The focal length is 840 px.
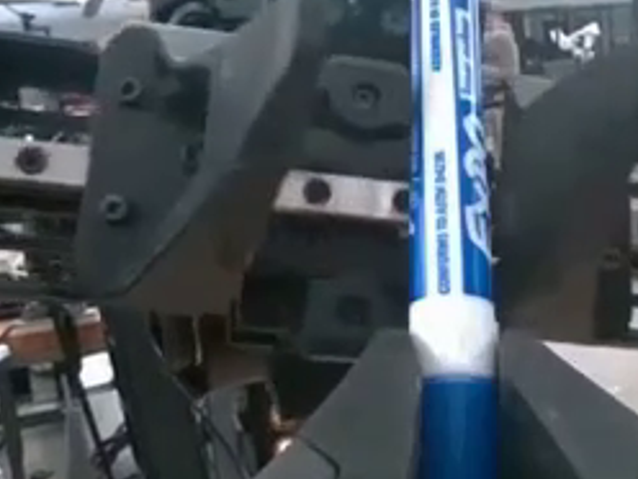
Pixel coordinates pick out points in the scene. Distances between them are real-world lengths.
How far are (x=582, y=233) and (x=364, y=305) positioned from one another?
0.069 metres

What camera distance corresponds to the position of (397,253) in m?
0.201

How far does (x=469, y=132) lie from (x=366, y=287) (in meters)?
0.090

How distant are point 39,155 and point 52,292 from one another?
0.031m

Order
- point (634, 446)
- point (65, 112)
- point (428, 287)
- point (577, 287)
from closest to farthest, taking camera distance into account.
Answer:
point (634, 446)
point (428, 287)
point (577, 287)
point (65, 112)

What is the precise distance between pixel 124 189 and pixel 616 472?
13.0 centimetres

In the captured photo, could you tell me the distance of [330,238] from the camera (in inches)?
7.87

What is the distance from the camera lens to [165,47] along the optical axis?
17.4 cm

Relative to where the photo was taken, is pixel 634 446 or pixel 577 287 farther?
pixel 577 287

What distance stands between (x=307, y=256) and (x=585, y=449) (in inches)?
5.26

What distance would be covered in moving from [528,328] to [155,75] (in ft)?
0.309

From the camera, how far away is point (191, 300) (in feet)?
0.549

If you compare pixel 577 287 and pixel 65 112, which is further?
pixel 65 112

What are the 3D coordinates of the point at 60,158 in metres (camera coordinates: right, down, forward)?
(-0.057, -0.018, 0.186)

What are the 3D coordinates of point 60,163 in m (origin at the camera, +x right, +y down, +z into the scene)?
(-0.057, -0.017, 0.186)

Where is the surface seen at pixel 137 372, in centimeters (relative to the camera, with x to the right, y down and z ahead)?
(-11.6, 8.5, 54.0)

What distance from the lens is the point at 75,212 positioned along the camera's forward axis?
19.2cm

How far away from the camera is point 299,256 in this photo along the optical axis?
20.0 centimetres

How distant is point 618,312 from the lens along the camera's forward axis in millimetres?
193

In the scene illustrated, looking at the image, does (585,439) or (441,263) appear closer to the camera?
(585,439)

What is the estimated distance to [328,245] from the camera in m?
0.200

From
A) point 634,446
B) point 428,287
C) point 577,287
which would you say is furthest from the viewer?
point 577,287

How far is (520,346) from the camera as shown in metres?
0.095
